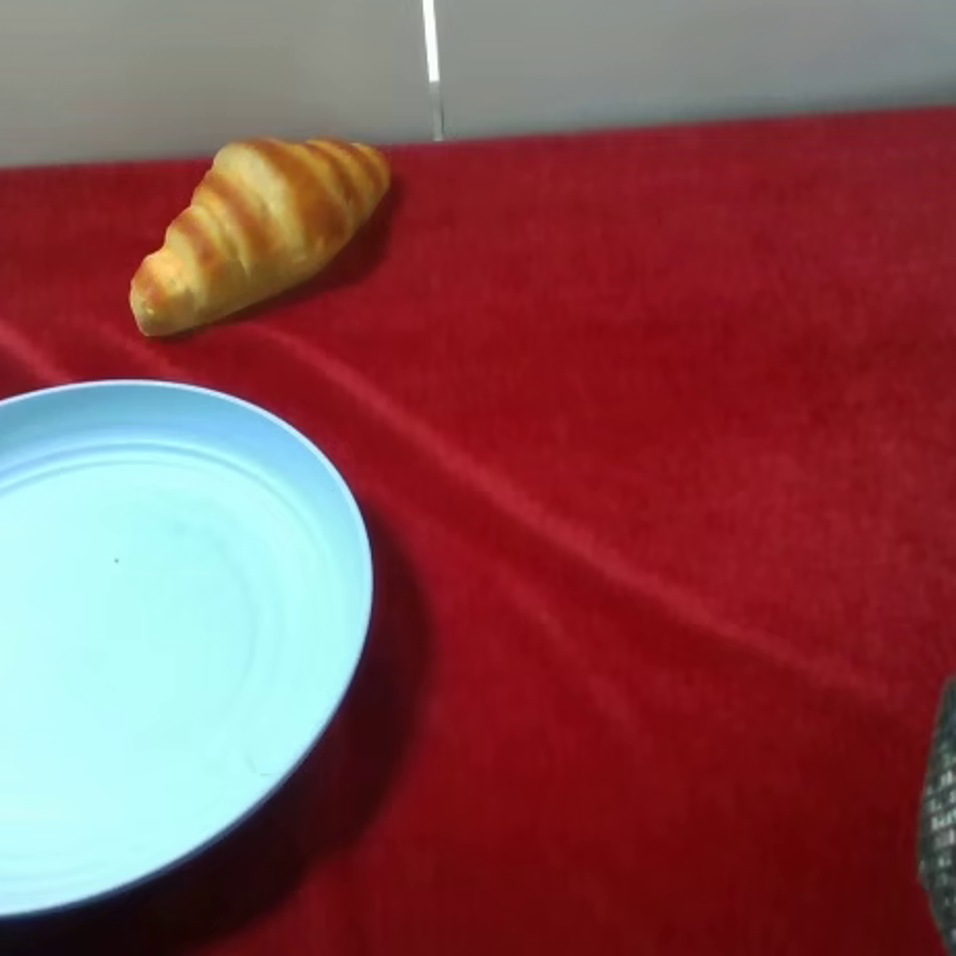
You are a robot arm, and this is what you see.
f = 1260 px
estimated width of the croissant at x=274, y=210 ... 7.2 cm
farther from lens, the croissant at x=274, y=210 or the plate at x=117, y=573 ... The croissant
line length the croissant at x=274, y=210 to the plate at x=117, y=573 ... 19.1 cm
